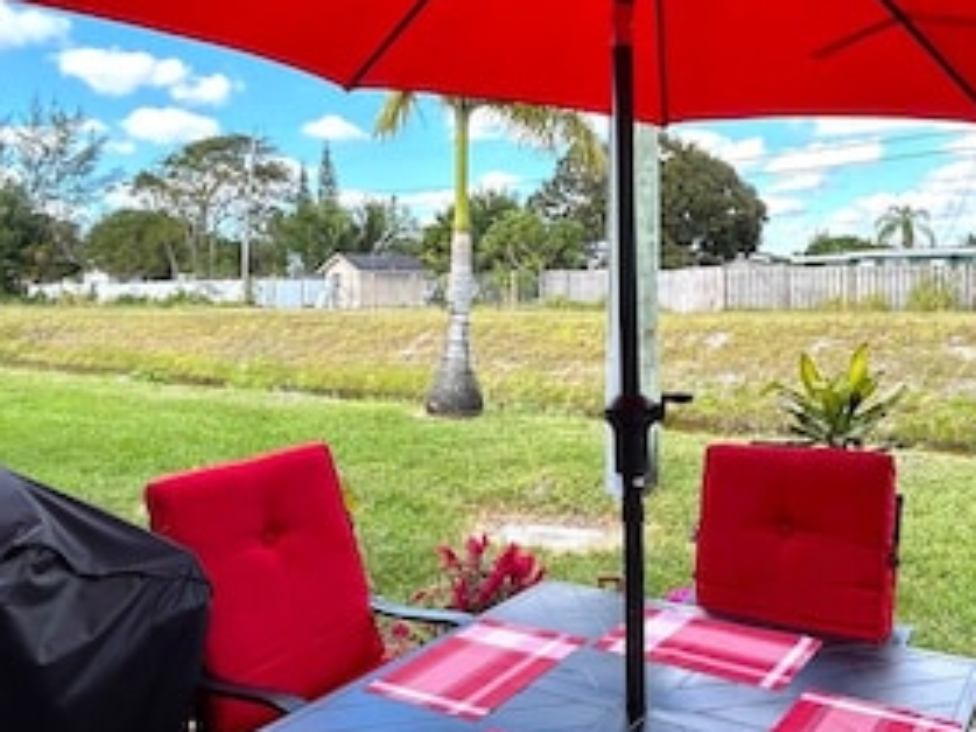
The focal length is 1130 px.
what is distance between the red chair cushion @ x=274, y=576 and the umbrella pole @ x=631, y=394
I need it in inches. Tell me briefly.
The straight-line distance between the red chair cushion @ x=274, y=576 and the umbrella pole @ x=631, y=394 is 36.2 in.

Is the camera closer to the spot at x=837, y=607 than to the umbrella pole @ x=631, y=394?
No.

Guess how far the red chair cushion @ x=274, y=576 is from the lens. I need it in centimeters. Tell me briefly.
From where the picture was taken, the red chair cushion @ x=274, y=576 is about 219.4 cm away.

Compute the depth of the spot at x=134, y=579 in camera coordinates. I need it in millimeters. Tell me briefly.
The spot at x=134, y=579 has a depth from the camera of 1879 mm.

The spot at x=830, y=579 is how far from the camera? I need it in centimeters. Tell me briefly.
The spot at x=830, y=579 is at a depth of 220.4 cm.

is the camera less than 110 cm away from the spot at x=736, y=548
No.

